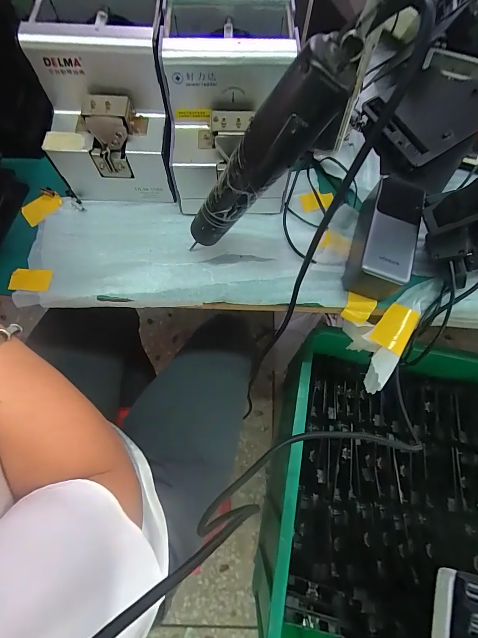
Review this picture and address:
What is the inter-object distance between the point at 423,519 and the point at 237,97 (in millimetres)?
789

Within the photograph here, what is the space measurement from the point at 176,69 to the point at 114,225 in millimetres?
177

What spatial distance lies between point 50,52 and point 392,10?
30.6 cm

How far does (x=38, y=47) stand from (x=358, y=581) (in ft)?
2.929

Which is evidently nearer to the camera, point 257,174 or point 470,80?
point 257,174

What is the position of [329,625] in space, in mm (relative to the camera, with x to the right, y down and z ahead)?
(163, 550, 560)

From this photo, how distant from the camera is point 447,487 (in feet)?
2.090

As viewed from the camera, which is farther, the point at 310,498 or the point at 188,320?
the point at 188,320

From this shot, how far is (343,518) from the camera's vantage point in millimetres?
615

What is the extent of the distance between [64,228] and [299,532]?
660 mm

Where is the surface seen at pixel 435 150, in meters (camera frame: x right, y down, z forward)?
(0.241, -0.206, 0.382)

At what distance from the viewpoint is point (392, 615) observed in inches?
22.10

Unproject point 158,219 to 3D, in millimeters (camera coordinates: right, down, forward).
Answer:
(-99, -123, 384)

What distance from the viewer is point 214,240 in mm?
321

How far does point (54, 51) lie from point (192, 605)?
1.168 m

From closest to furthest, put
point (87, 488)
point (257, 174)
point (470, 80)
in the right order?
point (87, 488), point (257, 174), point (470, 80)

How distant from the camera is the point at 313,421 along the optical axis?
2.171ft

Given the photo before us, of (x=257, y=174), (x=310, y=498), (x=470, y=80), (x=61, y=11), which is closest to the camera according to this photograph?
(x=257, y=174)

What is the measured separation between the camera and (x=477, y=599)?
1.376 feet

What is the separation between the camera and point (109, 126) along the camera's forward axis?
1.045ft

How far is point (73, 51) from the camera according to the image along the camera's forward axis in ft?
0.957

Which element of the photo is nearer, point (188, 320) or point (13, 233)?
point (13, 233)

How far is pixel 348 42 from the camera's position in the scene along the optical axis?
155 millimetres
